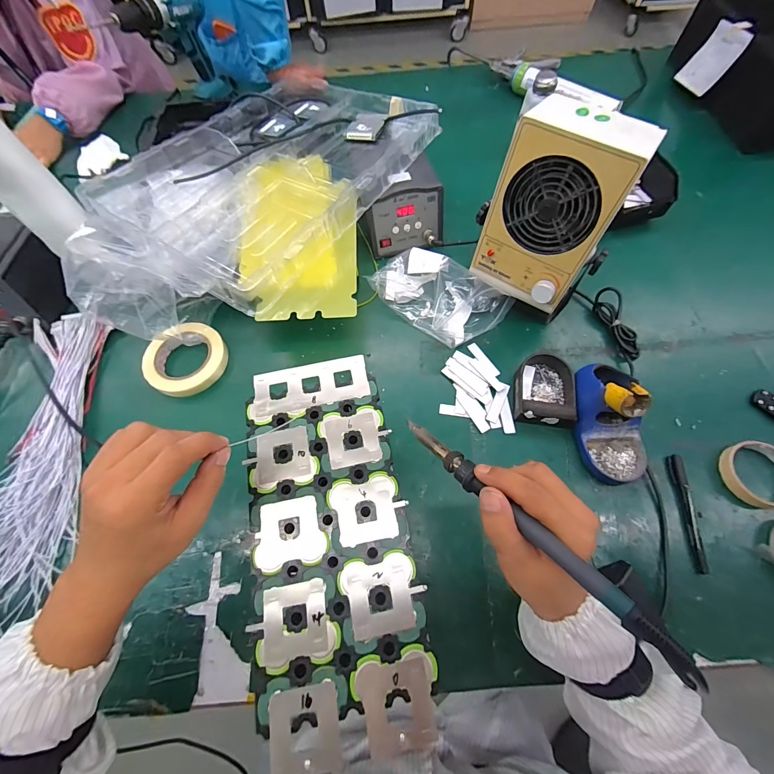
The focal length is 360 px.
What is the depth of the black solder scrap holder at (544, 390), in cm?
50.8
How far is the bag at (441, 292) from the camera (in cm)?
56.6
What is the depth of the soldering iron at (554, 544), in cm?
26.1
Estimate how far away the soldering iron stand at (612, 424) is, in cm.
45.9
